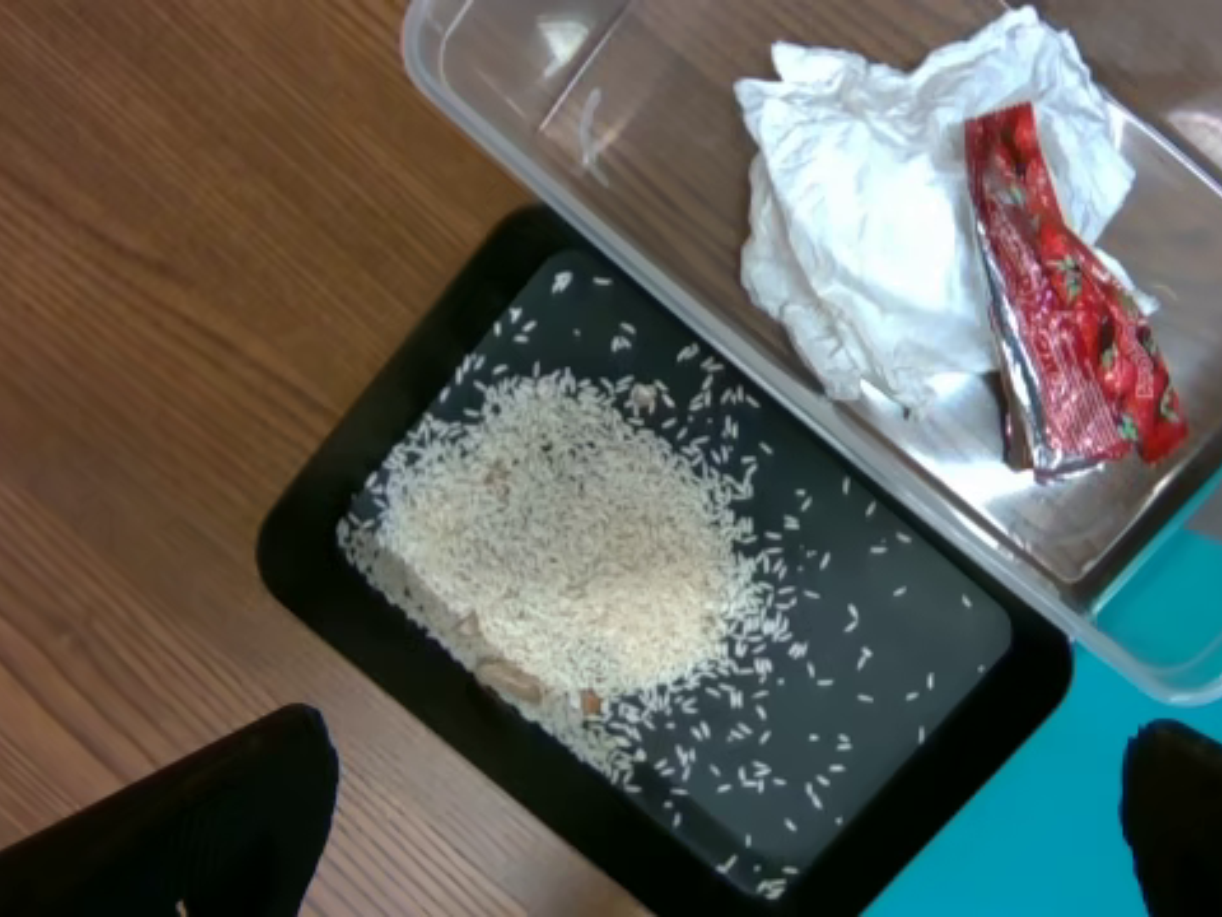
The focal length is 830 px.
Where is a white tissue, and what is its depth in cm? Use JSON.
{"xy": [864, 276], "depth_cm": 30.4}
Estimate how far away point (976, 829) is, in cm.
34.8
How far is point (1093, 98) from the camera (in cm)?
30.9
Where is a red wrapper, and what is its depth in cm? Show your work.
Pixel: (1083, 368)
Opposite edges: (1003, 110), (1114, 460)
Span in pixels = √((1114 - 1003)² + (460 - 110)²) = 367 px
Physical span ≈ 12.9 cm
Depth = focal length × physical span / span in pixels = 830 × 12.9 / 367 = 29.2 cm
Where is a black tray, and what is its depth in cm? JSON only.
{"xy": [841, 862], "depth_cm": 34.7}
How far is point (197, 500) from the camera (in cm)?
35.5
